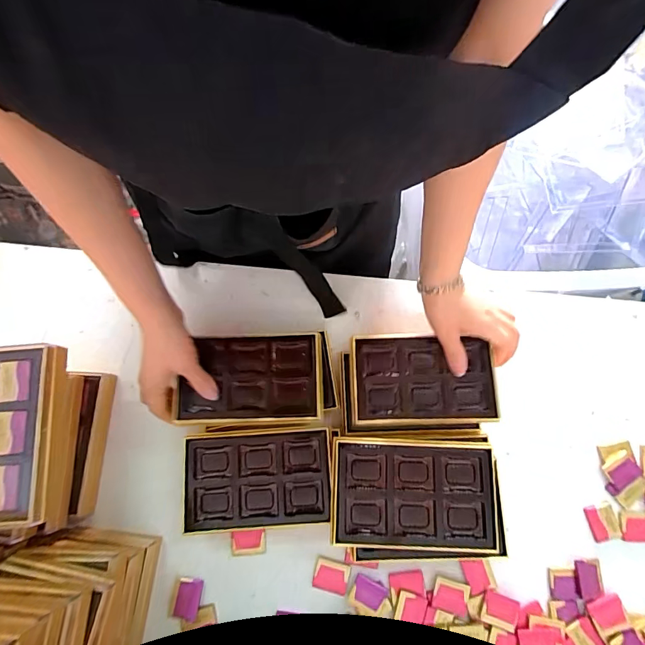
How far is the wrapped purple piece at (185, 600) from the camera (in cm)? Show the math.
Endpoints: (191, 578), (182, 621)
Physical size ≈ 5.1 cm
Apparent size = √((191 - 182)² + (621 - 578)²) = 44 px
Focal length ≈ 400 px
Distance = focal length · physical size / apparent size = 400 · 5.1 / 44 = 46.4 cm
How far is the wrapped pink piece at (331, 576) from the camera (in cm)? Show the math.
Endpoints: (313, 571), (348, 581)
Physical size ≈ 4.3 cm
Apparent size = √((348 - 313)² + (581 - 571)²) = 36 px
Distance = focal length · physical size / apparent size = 400 · 4.3 / 36 = 47.8 cm
